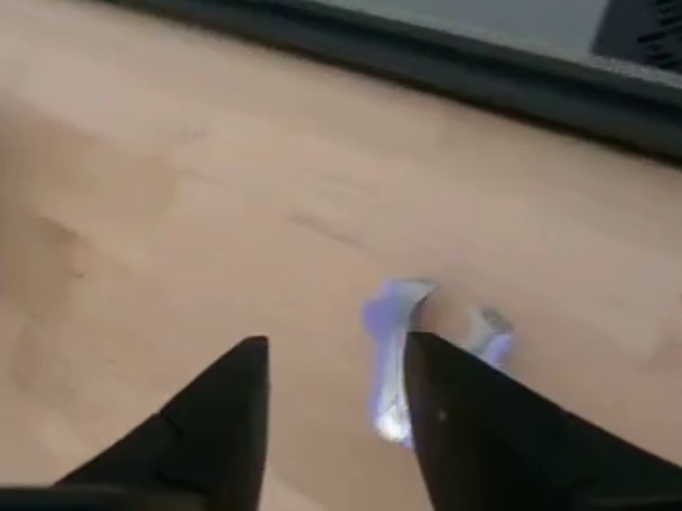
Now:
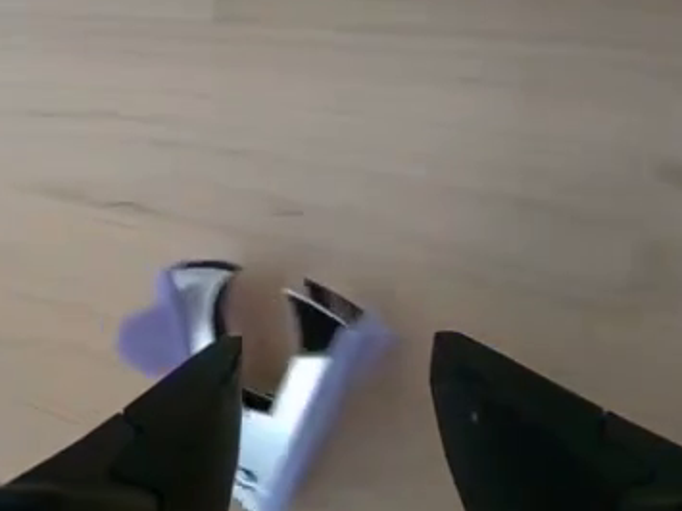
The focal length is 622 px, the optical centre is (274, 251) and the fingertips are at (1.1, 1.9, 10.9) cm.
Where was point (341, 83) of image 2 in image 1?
[508, 203]
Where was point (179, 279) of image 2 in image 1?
[400, 286]
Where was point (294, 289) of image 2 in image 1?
[472, 308]
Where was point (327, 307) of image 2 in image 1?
[488, 323]
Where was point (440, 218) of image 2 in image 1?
[555, 288]
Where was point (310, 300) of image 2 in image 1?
[480, 317]
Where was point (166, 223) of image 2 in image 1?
[376, 256]
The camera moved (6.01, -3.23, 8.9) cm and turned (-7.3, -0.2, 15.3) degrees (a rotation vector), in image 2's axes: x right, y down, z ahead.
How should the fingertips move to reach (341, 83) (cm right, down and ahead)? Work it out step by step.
Same point in image 1: (508, 203)
Lens distortion: small
Without the rotation = (508, 203) rotated by (7.3, 0.2, -15.3) degrees = (484, 60)
Shift in x = 484 - 341 = 143 px
Pixels from centre = 484 - 274 = 210 px
Depth = (focal length × move right - pixels from centre × move ahead) / shift = (622 × 6.01 - 210 × 8.9) / 143 = (3738.22 - 1869) / 143 = 1869.22 / 143 = 13.1 cm
Right of the camera = (x - centre x) × depth / focal length = (341 - 274) × 13.1 / 622 = 1.4 cm
Down from the camera = (y - centre y) × depth / focal length = (83 - 251) × 13.1 / 622 = -3.5 cm
Offset = (right, down, depth) - fingertips = (1.4, -3.5, 13.1) - (1.1, 1.9, 10.9) = (0.3, -5.4, 2.2) cm
Between the fingers? no
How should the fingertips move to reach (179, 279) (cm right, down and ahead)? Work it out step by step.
Same point in image 1: (400, 286)
Lens distortion: small
Without the rotation = (400, 286) rotated by (7.3, 0.2, -15.3) degrees = (397, 173)
Shift in x = 397 - 179 = 218 px
Pixels from centre = 397 - 274 = 123 px
Depth = (focal length × move right - pixels from centre × move ahead) / shift = (622 × 6.01 - 123 × 8.9) / 218 = (3738.22 - 1094.7) / 218 = 2643.52 / 218 = 12.1 cm
Right of the camera = (x - centre x) × depth / focal length = (179 - 274) × 12.1 / 622 = -1.8 cm
Down from the camera = (y - centre y) × depth / focal length = (279 - 251) × 12.1 / 622 = 0.5 cm
Offset = (right, down, depth) - fingertips = (-1.8, 0.5, 12.1) - (1.1, 1.9, 10.9) = (-2.9, -1.4, 1.2) cm
Between the fingers? no
